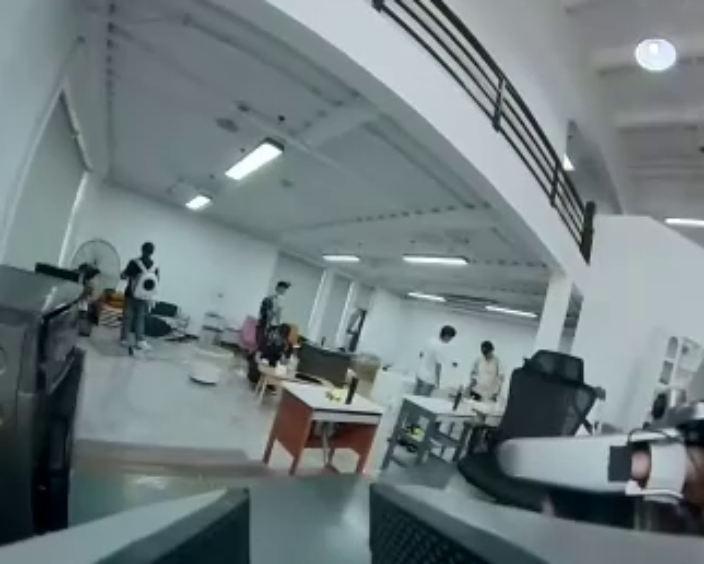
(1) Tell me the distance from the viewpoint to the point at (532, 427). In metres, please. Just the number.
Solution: 1.758
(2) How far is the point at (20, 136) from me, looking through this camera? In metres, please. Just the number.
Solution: 1.411
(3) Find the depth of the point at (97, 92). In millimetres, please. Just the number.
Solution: 2609
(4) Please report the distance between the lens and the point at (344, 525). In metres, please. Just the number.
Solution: 1.347
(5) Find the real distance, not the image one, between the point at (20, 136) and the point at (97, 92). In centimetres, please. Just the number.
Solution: 165.8
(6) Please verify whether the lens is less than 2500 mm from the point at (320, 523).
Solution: yes
